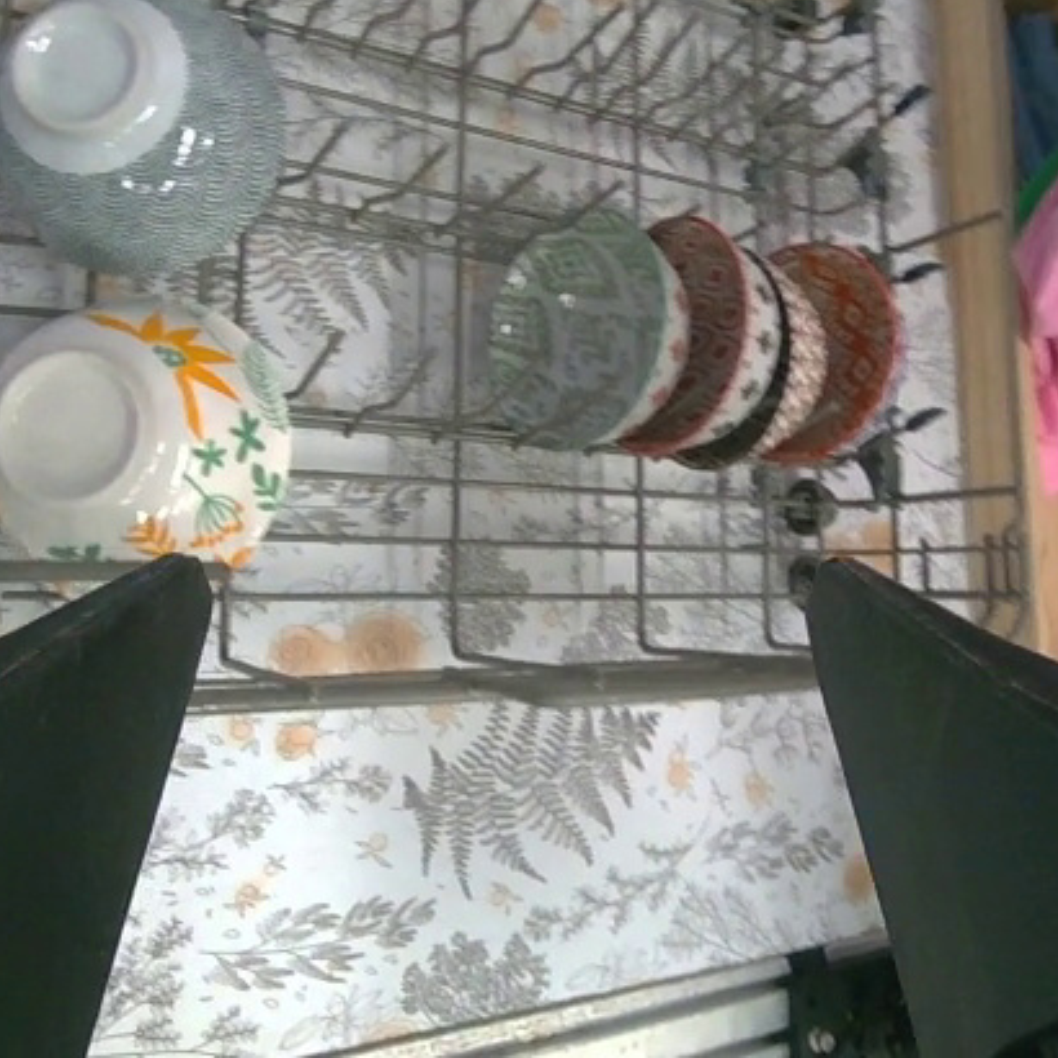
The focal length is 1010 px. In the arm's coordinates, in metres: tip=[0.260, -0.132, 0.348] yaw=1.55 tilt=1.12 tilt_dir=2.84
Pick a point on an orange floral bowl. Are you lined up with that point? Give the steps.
Orange floral bowl: at (130, 427)
Going straight down, the gripper lands at: (131, 603)
Error right in the picture ≈ -0.023 m
Error up in the picture ≈ 0.057 m
Picture right, in the arm's axes = (cos(yaw), sin(yaw)) = (cos(1.55), sin(1.55)) = (0.021, 1.000)
Picture up, in the arm's axes = (-sin(yaw), cos(yaw)) = (-1.000, 0.021)
Move = error right × picture right + error up × picture up = -0.023 × (0.021, 1.000) + 0.057 × (-1.000, 0.021) = (-0.057, -0.022) m
Goal = tip + move = (0.260, -0.132) + (-0.057, -0.022) = (0.203, -0.154) m
Distance to move = √((-0.057)² + (-0.022)²) = 0.061 m
Lined up (within 0.02 m)? 0.061 ≥ 0.02, so no
